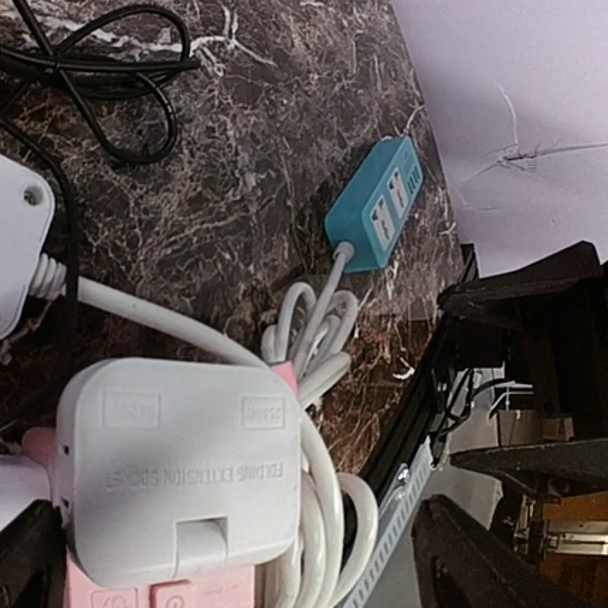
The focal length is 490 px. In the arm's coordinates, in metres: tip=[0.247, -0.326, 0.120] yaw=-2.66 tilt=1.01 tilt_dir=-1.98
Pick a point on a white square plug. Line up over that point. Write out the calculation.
White square plug: pixel (184, 478)
Spot straight below the gripper: (182, 511)
Offset right in the picture ≈ 0.002 m
Offset up in the picture ≈ 0.008 m
Picture right, in the arm's axes = (cos(yaw), sin(yaw)) = (cos(-2.66), sin(-2.66)) = (-0.886, -0.463)
Picture up, in the arm's axes = (-sin(yaw), cos(yaw)) = (0.463, -0.886)
Move = offset right × picture right + offset up × picture up = 0.002 × (-0.886, -0.463) + 0.008 × (0.463, -0.886) = (0.002, -0.008) m
Goal = tip + move = (0.247, -0.326) + (0.002, -0.008) = (0.249, -0.334) m
Length of the move = √(0.002² + (-0.008)²) = 0.008 m
Lined up already (within 0.02 m)? 0.008 < 0.02, so yes
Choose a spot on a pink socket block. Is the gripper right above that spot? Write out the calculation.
Pink socket block: pixel (166, 593)
Spot straight below the gripper: (182, 511)
Offset right in the picture ≈ 0.004 m
Offset up in the picture ≈ -0.029 m
Picture right, in the arm's axes = (cos(yaw), sin(yaw)) = (cos(-2.66), sin(-2.66)) = (-0.886, -0.463)
Picture up, in the arm's axes = (-sin(yaw), cos(yaw)) = (0.463, -0.886)
Move = offset right × picture right + offset up × picture up = 0.004 × (-0.886, -0.463) + (-0.029) × (0.463, -0.886) = (-0.017, 0.024) m
Goal = tip + move = (0.247, -0.326) + (-0.017, 0.024) = (0.230, -0.302) m
Length of the move = √((-0.017)² + 0.024²) = 0.029 m
Lined up (within 0.02 m)? 0.029 ≥ 0.02, so no
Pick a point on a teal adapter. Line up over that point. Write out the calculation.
Teal adapter: pixel (376, 200)
Spot straight below the gripper: (182, 511)
Offset right in the picture ≈ 0.246 m
Offset up in the picture ≈ 0.140 m
Picture right, in the arm's axes = (cos(yaw), sin(yaw)) = (cos(-2.66), sin(-2.66)) = (-0.886, -0.463)
Picture up, in the arm's axes = (-sin(yaw), cos(yaw)) = (0.463, -0.886)
Move = offset right × picture right + offset up × picture up = 0.246 × (-0.886, -0.463) + 0.140 × (0.463, -0.886) = (-0.153, -0.238) m
Goal = tip + move = (0.247, -0.326) + (-0.153, -0.238) = (0.094, -0.564) m
Length of the move = √((-0.153)² + (-0.238)²) = 0.283 m
Lined up already (within 0.02 m)? 0.283 ≥ 0.02, so no
